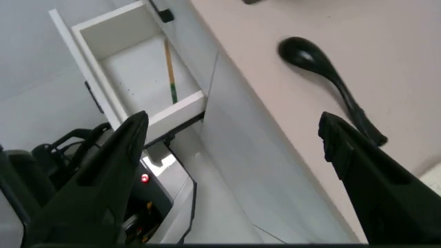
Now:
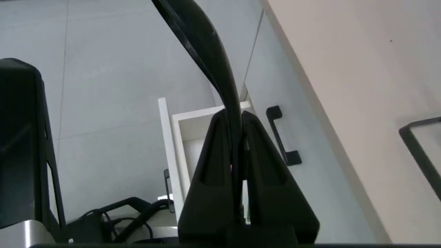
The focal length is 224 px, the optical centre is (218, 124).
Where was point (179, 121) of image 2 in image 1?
[81, 31]
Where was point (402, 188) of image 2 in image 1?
out of view
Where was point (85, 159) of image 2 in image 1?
[18, 121]
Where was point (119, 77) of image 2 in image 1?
[21, 31]
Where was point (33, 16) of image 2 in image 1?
out of view
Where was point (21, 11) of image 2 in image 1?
out of view
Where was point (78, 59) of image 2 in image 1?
out of view
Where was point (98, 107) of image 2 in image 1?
[10, 68]
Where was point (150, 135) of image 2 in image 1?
[79, 81]
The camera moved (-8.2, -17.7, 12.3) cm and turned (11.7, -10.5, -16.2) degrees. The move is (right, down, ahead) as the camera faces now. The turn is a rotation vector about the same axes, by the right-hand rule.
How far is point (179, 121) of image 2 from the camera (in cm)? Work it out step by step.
Match in image 1: (81, 31)
Lens distortion: small
With the camera's turn undone = (81, 31) rotated by (-11.7, 10.5, 16.2) degrees = (159, 62)
Shift in y = 62 - 121 = -59 px
Pixels from centre = 62 - 124 = -62 px
Depth = (focal length · move down - pixels from centre · move ahead) / shift = (224 · (-17.7) - (-62) · 12.3) / (-59) = (-3964.8 - (-762.6)) / (-59) = -3202.2 / (-59) = 54.3 cm
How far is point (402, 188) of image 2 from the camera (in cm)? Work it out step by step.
Match in image 1: out of view, so can't triangulate
Estimated depth ≈ 19.8 cm
